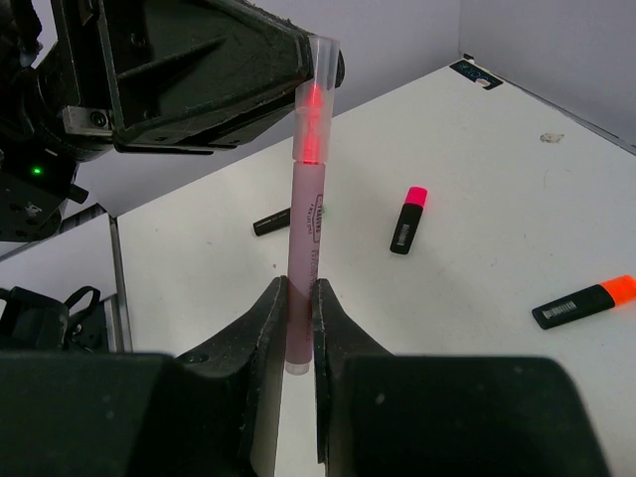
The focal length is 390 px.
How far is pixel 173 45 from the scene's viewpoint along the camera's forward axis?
14.8 centimetres

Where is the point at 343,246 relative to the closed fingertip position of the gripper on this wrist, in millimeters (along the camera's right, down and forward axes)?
(39, -13, 371)

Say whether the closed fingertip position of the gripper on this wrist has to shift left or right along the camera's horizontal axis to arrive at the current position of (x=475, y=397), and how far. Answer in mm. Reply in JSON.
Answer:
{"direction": "right", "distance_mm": 19}

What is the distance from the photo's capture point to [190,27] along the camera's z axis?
0.466 feet

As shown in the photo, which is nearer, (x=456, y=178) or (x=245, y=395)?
(x=245, y=395)

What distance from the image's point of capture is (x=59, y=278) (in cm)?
59.7

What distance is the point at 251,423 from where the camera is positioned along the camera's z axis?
66mm

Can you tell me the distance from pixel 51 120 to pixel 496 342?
41.8cm

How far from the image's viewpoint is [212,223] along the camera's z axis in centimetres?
60.3

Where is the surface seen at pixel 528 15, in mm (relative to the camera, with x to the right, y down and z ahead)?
(321, -351, 590)

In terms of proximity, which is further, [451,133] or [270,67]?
[451,133]

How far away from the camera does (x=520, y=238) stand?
1.540 ft

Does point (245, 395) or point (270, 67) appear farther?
point (270, 67)

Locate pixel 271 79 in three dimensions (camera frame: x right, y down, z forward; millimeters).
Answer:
(-15, -53, 124)

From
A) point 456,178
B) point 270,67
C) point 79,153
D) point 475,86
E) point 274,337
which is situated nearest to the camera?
point 274,337

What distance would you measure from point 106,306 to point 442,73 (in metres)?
0.689

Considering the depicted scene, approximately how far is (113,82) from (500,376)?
16.4 centimetres

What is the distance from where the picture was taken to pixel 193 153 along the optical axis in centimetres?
19.2

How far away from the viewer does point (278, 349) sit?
0.354ft

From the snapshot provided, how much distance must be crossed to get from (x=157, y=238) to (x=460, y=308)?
453 mm

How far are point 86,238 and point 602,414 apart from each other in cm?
72.3

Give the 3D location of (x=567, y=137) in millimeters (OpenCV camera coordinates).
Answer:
(358, -153, 552)

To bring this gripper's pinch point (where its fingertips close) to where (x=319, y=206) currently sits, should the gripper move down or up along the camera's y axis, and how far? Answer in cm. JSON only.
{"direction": "up", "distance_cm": 3.0}

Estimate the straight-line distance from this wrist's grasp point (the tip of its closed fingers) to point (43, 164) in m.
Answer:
0.188

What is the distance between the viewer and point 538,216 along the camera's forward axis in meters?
0.484

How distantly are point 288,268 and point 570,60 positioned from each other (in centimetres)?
62.7

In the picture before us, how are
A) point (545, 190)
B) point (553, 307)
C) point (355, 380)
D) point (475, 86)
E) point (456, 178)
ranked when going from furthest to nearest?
point (475, 86) → point (456, 178) → point (545, 190) → point (553, 307) → point (355, 380)
